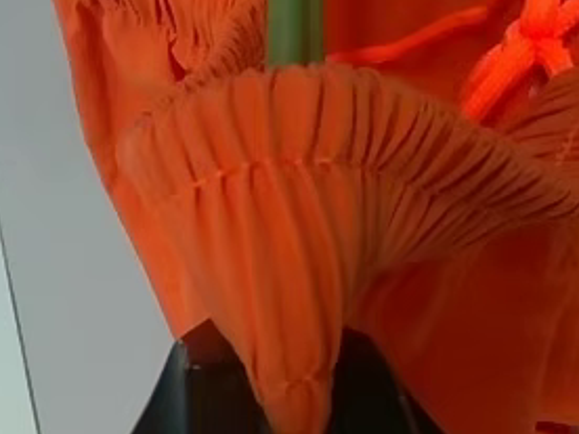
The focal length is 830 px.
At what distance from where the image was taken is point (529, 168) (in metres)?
0.088

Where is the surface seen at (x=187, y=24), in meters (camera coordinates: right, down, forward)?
(-0.016, -0.030, 0.131)

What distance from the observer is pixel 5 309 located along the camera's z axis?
0.355 m

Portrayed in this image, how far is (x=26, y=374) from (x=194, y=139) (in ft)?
0.972

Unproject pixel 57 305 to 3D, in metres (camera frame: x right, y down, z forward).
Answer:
(-0.099, 0.037, 0.344)

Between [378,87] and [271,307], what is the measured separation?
0.81 inches

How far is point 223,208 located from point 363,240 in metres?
0.013

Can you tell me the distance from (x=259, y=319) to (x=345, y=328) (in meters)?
0.012

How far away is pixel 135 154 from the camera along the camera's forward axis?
74 mm

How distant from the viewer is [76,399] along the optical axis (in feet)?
1.065

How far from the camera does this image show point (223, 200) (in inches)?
2.77

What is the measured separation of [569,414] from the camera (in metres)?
0.235

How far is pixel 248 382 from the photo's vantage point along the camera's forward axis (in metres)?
0.069

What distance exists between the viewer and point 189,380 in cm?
6.8

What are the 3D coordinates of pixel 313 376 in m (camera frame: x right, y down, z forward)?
(0.002, 0.013, 0.069)

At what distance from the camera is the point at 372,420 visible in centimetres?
6.7
